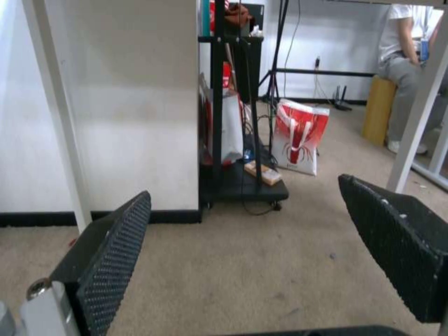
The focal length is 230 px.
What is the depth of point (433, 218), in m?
0.077
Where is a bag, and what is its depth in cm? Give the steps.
Location: (301, 124)
Edge pixels: (274, 132), (319, 141)
Apparent size = sqrt((319 - 274)^2 + (141 - 132)^2) = 46 px
Physical size: about 25.9 cm
Distance from the camera = focal length * physical size / apparent size = 230 * 25.9 / 46 = 129.5 cm
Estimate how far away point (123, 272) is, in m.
0.087
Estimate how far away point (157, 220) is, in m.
0.946
